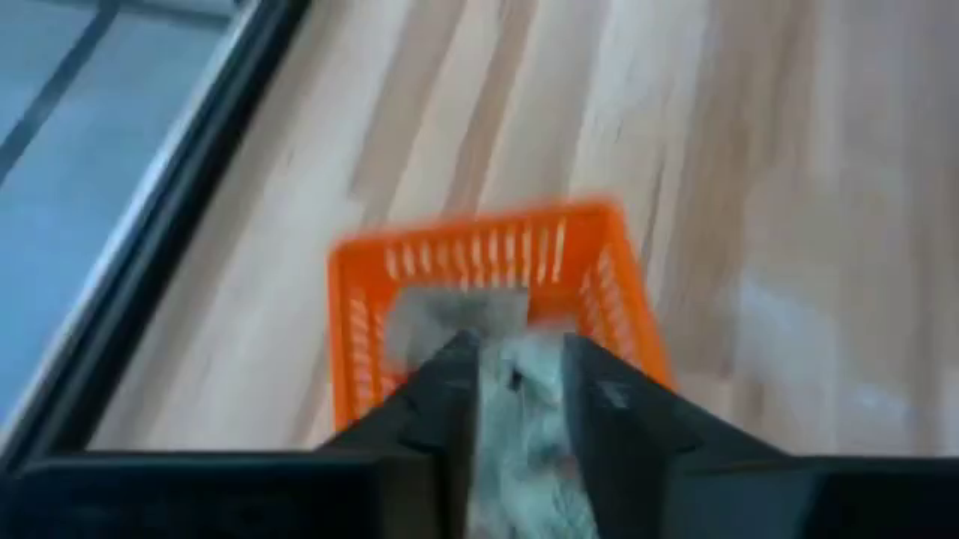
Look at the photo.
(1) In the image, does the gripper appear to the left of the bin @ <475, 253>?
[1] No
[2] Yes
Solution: [1] No
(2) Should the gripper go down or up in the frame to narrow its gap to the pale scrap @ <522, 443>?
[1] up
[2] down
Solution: [2] down
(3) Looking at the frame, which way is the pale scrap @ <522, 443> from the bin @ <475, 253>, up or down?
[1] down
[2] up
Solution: [1] down
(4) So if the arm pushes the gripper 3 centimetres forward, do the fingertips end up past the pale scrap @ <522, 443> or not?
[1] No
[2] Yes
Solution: [1] No
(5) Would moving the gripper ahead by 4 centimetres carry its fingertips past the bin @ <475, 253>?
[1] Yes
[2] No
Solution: [2] No
